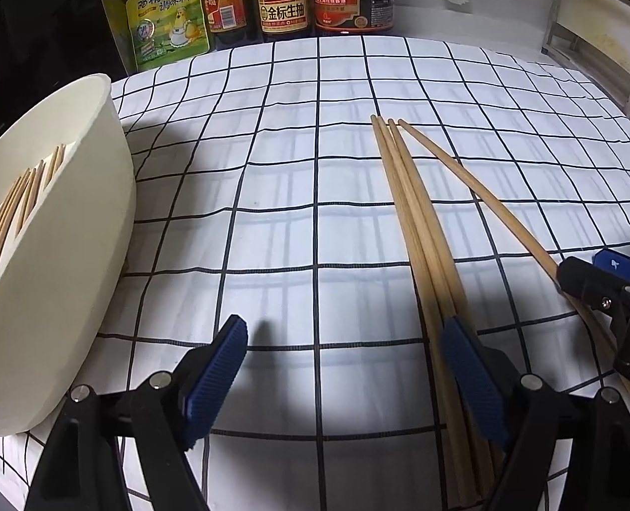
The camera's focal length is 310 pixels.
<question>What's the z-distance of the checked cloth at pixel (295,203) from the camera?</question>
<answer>It's 171 mm away.</answer>
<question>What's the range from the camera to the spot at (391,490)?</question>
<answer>Roughly 90 mm.</answer>
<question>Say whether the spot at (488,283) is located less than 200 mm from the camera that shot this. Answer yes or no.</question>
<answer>Yes.</answer>
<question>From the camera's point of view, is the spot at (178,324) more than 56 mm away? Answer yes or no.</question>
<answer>Yes.</answer>
